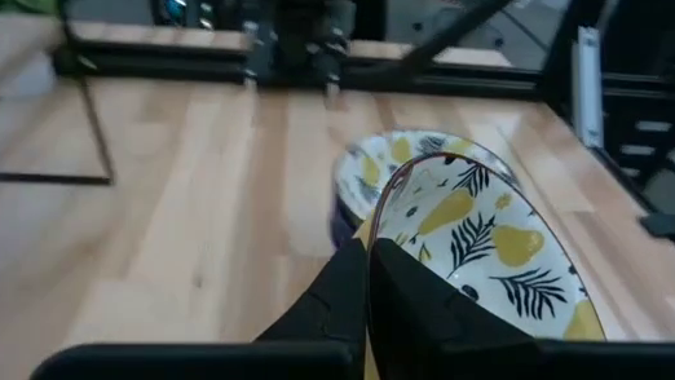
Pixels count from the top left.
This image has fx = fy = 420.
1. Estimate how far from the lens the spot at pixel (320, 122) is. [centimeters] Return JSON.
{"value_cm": 50.1}
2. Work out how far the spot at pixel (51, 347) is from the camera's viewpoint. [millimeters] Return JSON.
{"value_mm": 259}
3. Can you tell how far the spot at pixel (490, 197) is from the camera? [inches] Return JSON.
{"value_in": 6.5}
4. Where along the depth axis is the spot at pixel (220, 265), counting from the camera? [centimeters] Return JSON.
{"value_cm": 32.2}
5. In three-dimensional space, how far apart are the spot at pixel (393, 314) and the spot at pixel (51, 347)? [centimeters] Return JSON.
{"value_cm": 27.2}
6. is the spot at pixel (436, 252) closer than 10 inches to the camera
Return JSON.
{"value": true}
